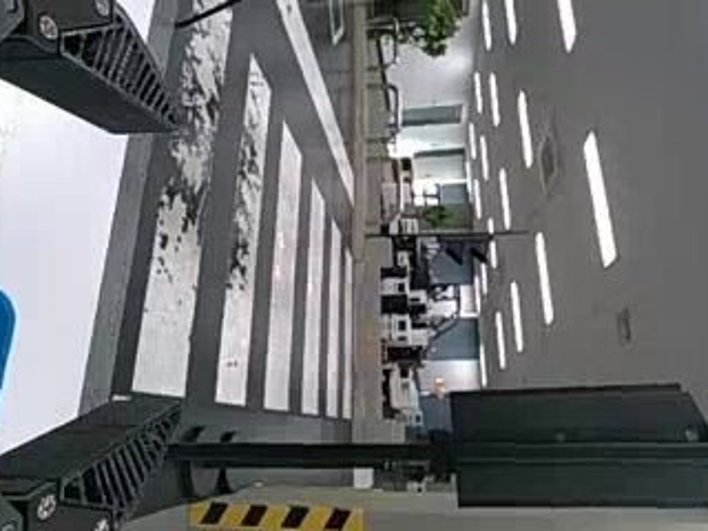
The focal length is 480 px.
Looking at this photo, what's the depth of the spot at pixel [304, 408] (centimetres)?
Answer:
414.3cm
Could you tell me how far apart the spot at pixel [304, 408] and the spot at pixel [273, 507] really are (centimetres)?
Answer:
201.8cm
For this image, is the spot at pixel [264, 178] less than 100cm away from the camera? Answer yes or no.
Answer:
no
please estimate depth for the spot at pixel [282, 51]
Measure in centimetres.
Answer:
396.9cm
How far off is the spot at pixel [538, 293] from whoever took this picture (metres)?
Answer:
7.042m
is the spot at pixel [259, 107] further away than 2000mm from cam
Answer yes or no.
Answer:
yes
